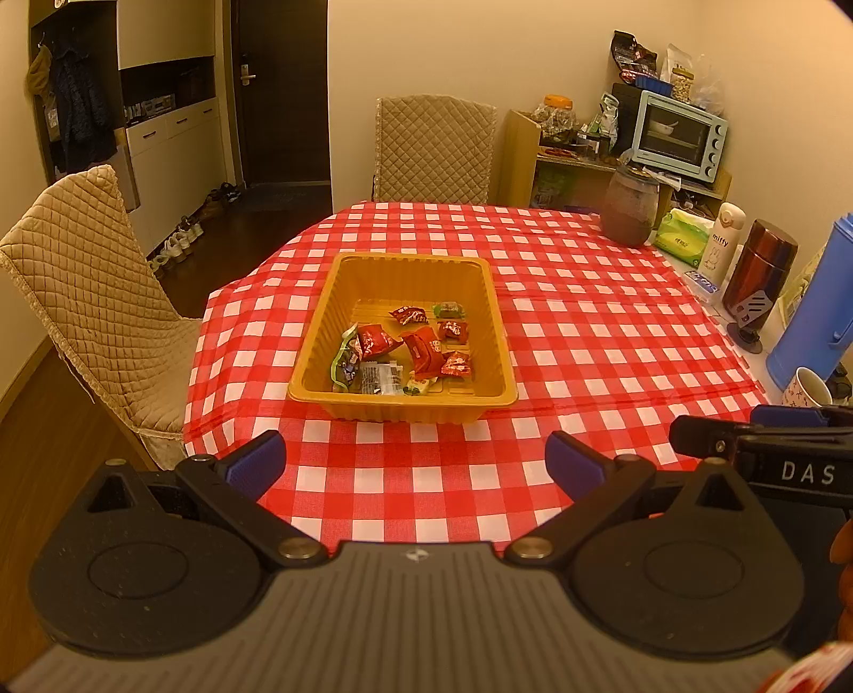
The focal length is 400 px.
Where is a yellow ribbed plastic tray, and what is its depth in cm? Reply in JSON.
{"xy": [365, 284], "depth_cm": 56.6}
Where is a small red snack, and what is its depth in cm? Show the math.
Location: (425, 347)
Edge pixels: (417, 329), (433, 377)
Apparent size = √((433 − 417)² + (377 − 329)²) = 51 px
True size ≈ 5.8 cm
Distance from the camera = focal length × true size ÷ apparent size = 400 × 5.8 ÷ 51 = 45.5 cm
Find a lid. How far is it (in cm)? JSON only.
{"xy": [552, 99], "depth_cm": 126.8}
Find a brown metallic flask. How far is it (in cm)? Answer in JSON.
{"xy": [750, 309], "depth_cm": 52.0}
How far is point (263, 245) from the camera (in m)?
2.290
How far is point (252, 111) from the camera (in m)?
2.744
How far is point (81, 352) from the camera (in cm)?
62.5
